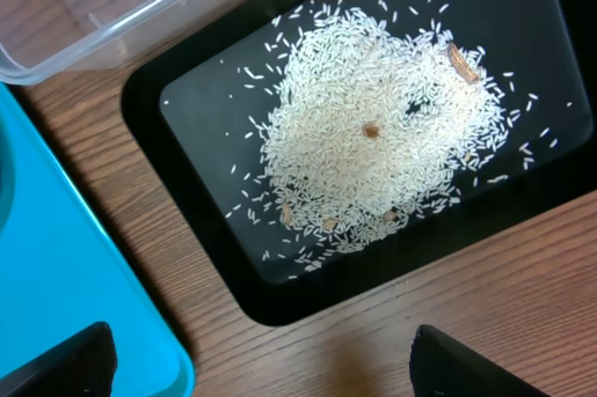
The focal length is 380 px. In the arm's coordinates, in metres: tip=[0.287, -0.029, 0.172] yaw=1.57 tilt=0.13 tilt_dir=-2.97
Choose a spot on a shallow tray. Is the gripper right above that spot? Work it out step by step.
Shallow tray: at (202, 122)
Where the gripper would land: (268, 179)
Gap right in the picture: about -0.046 m
Gap up in the picture: about 0.040 m
Picture right, in the arm's axes = (cos(yaw), sin(yaw)) = (cos(1.57), sin(1.57)) = (0.001, 1.000)
Picture up, in the arm's axes = (-sin(yaw), cos(yaw)) = (-1.000, 0.001)
Move = gap right * picture right + gap up * picture up = -0.046 * (0.001, 1.000) + 0.040 * (-1.000, 0.001) = (-0.040, -0.046) m
Target = tip + move = (0.287, -0.029) + (-0.040, -0.046) = (0.247, -0.075) m
Distance to move = sqrt((-0.040)^2 + (-0.046)^2) = 0.061 m
Lined up (within 0.02 m)? 0.061 >= 0.02, so no
